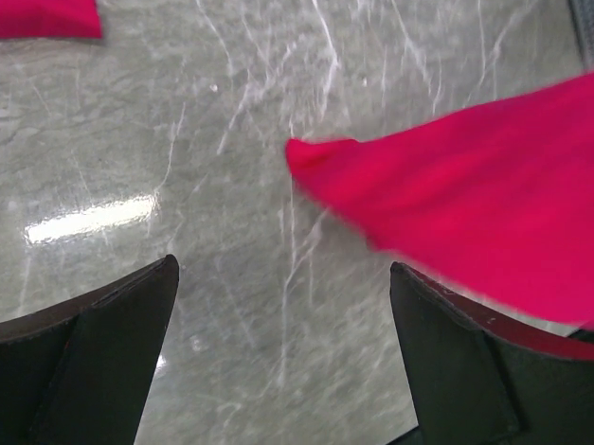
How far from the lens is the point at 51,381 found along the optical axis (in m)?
0.075

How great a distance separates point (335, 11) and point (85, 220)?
349mm

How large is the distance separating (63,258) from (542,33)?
0.696 m

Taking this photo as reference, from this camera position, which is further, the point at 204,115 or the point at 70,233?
the point at 204,115

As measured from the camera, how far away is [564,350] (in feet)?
0.222

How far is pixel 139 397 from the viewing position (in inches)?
4.58

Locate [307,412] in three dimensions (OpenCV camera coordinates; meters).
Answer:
(0.011, 0.202, 0.391)

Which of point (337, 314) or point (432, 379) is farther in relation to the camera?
point (337, 314)

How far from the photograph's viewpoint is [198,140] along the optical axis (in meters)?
0.363

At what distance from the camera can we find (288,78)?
0.401 m

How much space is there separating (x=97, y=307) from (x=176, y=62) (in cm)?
32.7

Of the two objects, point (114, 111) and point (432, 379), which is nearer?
point (432, 379)

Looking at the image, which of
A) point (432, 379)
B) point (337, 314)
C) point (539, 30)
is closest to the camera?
point (432, 379)

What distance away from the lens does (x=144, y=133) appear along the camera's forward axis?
345mm

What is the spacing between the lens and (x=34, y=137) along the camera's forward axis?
31.3 centimetres

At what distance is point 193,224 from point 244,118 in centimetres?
12.0

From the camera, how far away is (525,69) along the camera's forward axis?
1.768ft

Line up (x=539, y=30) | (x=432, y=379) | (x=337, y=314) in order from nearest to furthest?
1. (x=432, y=379)
2. (x=337, y=314)
3. (x=539, y=30)

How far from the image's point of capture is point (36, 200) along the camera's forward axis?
0.311m

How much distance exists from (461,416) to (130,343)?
91 mm

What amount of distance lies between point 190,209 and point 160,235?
0.037 metres

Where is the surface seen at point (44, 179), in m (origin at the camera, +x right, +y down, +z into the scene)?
(-0.216, -0.037, 0.314)

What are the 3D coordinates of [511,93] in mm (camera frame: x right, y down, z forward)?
(306, -185, 525)
